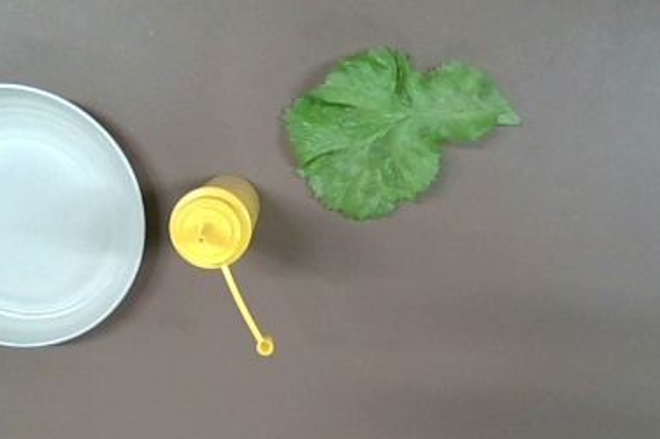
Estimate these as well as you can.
Question: Ignore everything else; how wide is the leaf @ (369,132)?
Answer: ~143mm

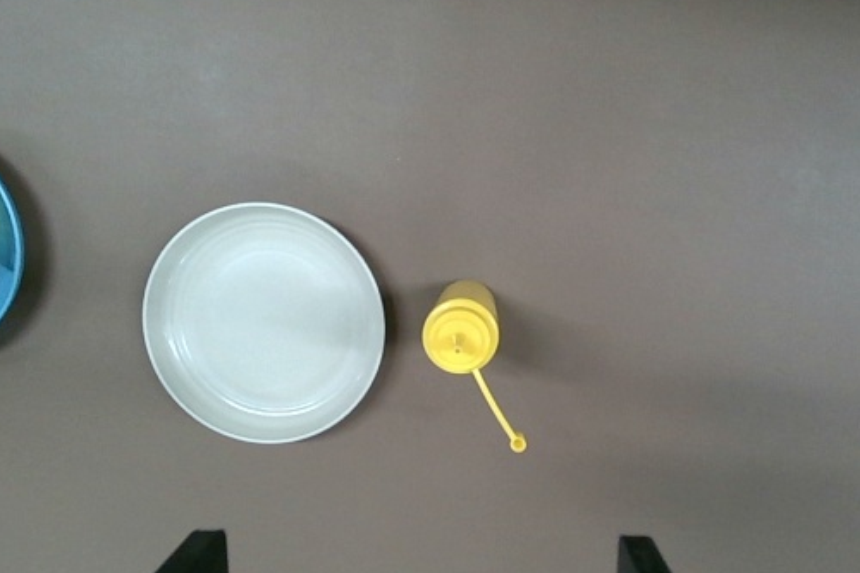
Question: Ignore everything else; how wide is the plate @ (264,308)?
Answer: ~197mm

